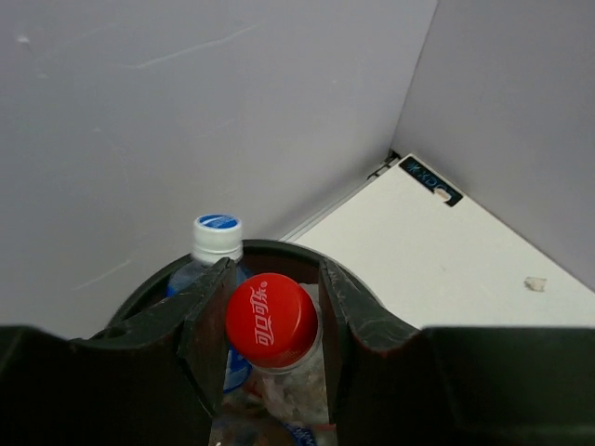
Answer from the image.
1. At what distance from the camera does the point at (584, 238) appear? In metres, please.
Around 0.460 metres.
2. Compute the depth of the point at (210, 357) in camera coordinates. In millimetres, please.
Around 100 millimetres.
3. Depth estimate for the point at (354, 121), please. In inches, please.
Around 19.3 inches.
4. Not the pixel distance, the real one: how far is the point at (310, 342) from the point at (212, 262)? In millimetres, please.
Around 113 millimetres.
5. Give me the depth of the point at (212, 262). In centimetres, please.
Around 21.5 centimetres.
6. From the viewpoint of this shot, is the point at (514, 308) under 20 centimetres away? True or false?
False.
